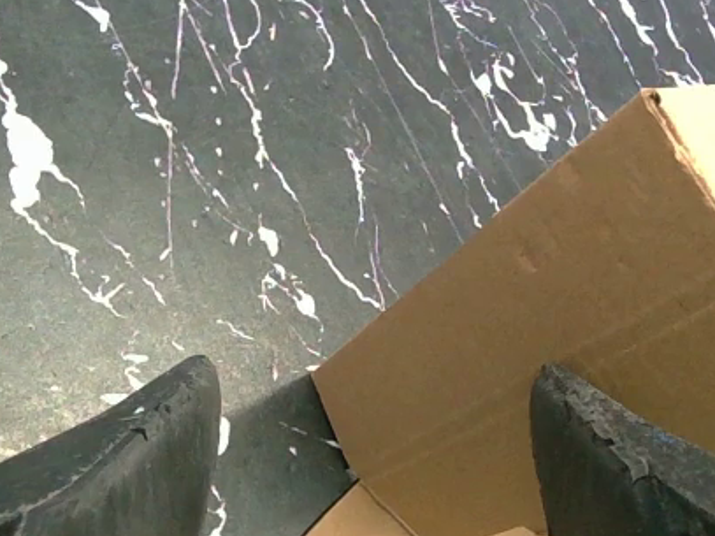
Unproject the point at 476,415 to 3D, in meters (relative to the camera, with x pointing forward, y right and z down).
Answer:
(0.167, 0.027, 0.033)

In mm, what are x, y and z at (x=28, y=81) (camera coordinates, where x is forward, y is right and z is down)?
(209, -88, -50)

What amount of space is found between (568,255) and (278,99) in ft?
0.458

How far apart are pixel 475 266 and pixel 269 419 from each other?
0.082m

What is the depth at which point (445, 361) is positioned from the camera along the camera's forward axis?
0.169 m

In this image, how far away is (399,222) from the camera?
254 millimetres

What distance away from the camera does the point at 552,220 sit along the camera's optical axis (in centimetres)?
13.6

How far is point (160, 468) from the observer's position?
0.113 m

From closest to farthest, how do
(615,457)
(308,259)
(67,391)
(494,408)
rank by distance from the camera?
(615,457) < (494,408) < (67,391) < (308,259)

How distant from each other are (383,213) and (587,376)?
0.123 m

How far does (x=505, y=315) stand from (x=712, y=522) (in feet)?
0.266

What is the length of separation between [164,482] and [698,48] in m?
0.383

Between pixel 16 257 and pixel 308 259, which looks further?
pixel 308 259

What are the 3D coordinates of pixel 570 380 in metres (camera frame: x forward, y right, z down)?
(0.132, 0.038, 0.020)

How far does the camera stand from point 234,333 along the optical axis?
0.210 metres

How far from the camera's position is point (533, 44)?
0.327 metres

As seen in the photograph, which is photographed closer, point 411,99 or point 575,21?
point 411,99

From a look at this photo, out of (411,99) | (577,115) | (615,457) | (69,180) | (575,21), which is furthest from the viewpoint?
(575,21)

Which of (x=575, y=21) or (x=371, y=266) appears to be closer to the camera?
(x=371, y=266)

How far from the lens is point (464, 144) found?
0.283m

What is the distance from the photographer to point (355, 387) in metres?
0.199

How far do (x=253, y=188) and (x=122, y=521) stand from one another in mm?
146

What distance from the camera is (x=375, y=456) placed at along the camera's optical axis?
0.200m
